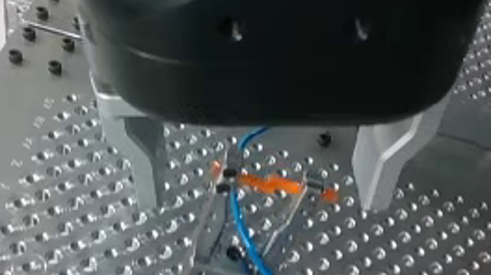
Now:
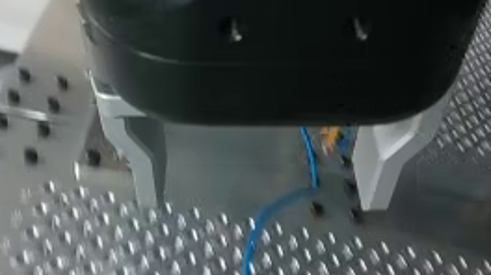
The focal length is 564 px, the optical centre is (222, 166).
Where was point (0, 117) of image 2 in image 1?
[29, 29]
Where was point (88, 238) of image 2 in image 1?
[105, 147]
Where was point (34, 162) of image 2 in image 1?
[58, 73]
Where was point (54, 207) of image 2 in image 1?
[75, 115]
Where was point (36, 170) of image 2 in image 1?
[60, 79]
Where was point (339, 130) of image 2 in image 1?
hidden
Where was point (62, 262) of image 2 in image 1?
[79, 165]
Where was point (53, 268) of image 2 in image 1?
[70, 169]
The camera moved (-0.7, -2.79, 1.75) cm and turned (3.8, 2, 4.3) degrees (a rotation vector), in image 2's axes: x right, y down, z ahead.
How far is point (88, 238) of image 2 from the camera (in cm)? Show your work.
Match in image 1: (105, 147)
Lens distortion: small
With the camera's turn undone = (105, 147) rotated by (-3.8, -2, -4.3) degrees = (85, 194)
Disparity in y = 194 − 238 = -44 px
Pixels from centre = 194 − 166 = 28 px
Depth = (focal length × move down − pixels from centre × move ahead) ÷ disparity = (564 × (-2.79) − 28 × 1.75) ÷ (-44) = (-1573.56 − 49) ÷ (-44) = -1622.56 ÷ (-44) = 36.9 cm
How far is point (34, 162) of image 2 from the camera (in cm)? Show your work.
Match in image 1: (58, 73)
Lens distortion: small
With the camera's turn undone = (58, 73) rotated by (-3.8, -2, -4.3) degrees = (33, 124)
Disparity in y = 124 − 162 = -38 px
Pixels from centre = 124 − 166 = -42 px
Depth = (focal length × move down − pixels from centre × move ahead) ÷ disparity = (564 × (-2.79) − (-42) × 1.75) ÷ (-38) = (-1573.56 − (-73.5)) ÷ (-38) = -1500.06 ÷ (-38) = 39.5 cm
